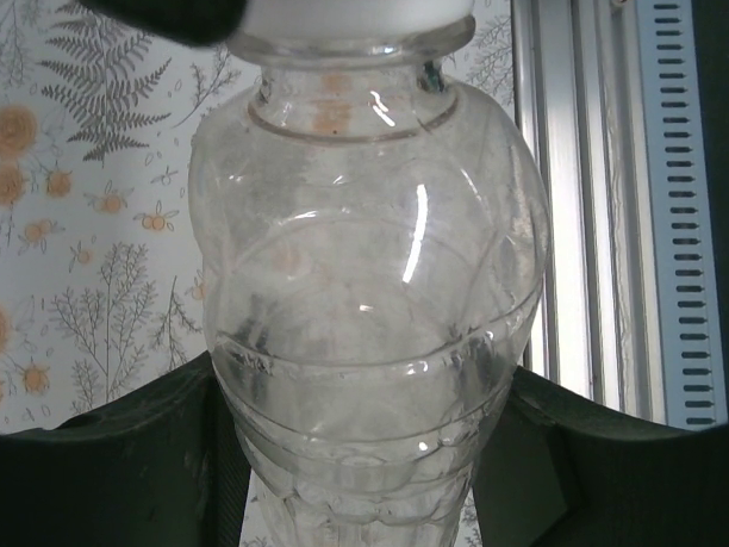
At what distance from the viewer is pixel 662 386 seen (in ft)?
1.034

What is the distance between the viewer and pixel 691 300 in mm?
322

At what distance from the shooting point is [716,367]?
317 mm

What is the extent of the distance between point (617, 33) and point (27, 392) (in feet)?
1.620

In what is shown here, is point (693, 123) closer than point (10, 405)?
No

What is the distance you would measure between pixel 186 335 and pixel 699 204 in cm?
37.0

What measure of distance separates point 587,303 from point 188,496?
11.89 inches

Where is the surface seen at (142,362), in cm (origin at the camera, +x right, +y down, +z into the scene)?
(-15.3, 6.2, 31.6)

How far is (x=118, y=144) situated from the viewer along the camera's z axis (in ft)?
1.100

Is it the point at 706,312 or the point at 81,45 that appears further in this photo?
the point at 81,45

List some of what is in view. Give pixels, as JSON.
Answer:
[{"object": "clear ribbed plastic bottle", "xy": [365, 348]}]

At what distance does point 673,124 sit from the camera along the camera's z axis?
0.338 m

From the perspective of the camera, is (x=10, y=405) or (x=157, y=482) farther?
(x=10, y=405)

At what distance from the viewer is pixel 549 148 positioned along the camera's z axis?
0.336m

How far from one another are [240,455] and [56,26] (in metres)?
0.384

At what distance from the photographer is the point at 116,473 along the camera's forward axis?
61 millimetres

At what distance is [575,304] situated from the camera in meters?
0.322

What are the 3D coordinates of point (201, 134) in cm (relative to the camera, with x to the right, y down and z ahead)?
(-11.7, -10.0, 33.2)
